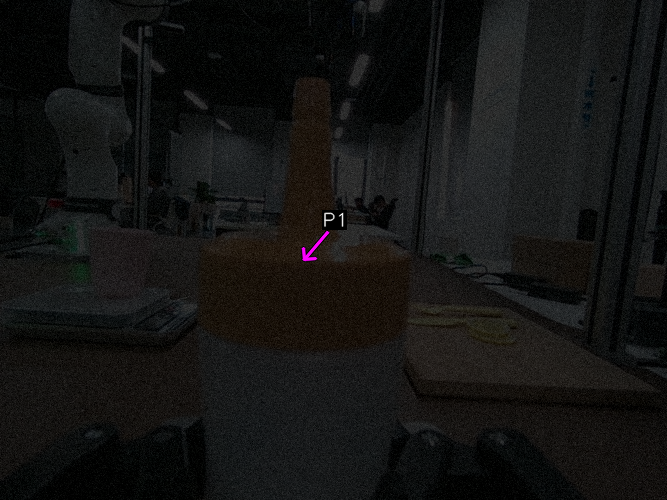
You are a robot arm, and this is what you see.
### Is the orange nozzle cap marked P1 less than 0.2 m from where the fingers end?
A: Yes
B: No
A

